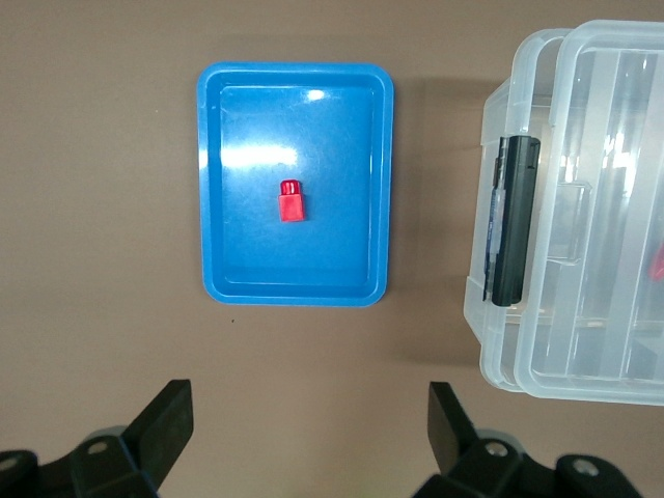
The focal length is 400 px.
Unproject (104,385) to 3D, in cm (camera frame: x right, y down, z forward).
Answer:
(-37.0, 21.2, 64.0)

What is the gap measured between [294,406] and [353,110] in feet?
1.516

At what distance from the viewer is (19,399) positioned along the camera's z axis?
2.114 feet

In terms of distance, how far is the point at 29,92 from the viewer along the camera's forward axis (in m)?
0.562

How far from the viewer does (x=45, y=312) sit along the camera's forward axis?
24.35 inches

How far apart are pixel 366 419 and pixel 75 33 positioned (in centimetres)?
70.9

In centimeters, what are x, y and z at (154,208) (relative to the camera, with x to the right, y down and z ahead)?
(-26.7, -6.7, 59.0)

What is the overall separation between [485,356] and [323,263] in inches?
10.27

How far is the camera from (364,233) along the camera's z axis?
594 millimetres

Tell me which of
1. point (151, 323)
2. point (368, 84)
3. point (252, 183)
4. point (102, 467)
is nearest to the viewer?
point (102, 467)

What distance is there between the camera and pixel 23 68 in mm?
557

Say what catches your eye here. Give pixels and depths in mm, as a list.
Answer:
- tray (250, 260): 604 mm
- red block (293, 200): 559 mm

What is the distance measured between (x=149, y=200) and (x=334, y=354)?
36.1cm

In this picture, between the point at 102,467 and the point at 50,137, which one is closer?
the point at 102,467

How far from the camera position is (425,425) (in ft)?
2.128

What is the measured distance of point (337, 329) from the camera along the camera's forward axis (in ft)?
2.036

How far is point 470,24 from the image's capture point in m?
0.544

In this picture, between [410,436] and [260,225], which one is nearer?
[260,225]
